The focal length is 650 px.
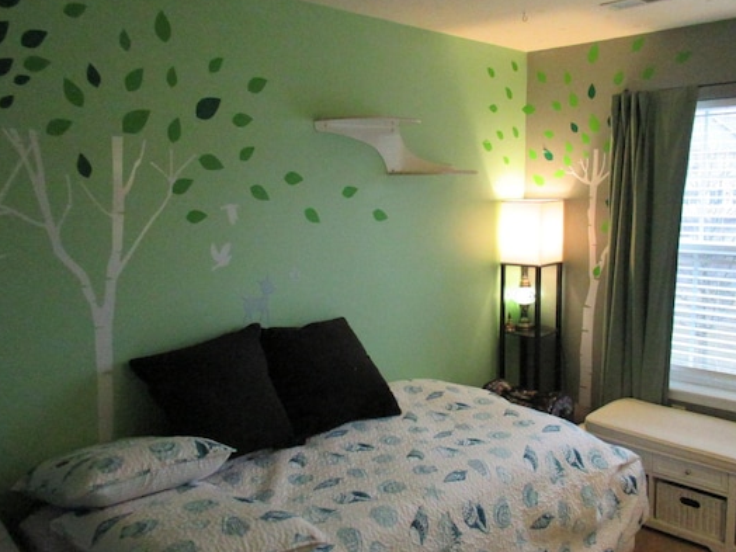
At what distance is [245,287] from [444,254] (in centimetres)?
121

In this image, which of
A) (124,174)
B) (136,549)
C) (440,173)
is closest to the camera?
(136,549)

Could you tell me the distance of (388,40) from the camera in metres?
3.08

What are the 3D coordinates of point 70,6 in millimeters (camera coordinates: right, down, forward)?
(-970, -883, 2183)

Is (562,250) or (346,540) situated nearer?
(346,540)

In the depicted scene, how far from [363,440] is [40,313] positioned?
1.21 m

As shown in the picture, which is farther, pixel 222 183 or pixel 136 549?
pixel 222 183

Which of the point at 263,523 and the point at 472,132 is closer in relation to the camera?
the point at 263,523

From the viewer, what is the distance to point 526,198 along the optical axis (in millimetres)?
3729

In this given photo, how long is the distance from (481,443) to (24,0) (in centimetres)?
216

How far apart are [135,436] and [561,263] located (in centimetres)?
241

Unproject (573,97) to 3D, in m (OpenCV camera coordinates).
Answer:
(1.15, -0.99, 3.58)

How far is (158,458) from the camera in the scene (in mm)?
1980

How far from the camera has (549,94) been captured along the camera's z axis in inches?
146

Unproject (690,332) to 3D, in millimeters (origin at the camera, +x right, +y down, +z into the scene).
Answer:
(1657, 289, 3283)

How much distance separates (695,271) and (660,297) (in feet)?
0.76

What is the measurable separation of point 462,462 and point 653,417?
1305mm

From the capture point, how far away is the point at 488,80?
11.8 feet

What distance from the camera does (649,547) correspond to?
2860mm

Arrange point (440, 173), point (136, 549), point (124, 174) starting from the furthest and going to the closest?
1. point (440, 173)
2. point (124, 174)
3. point (136, 549)

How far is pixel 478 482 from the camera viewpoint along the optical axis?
7.17 ft

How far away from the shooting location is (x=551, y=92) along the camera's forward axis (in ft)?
12.1

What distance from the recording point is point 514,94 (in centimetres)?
375
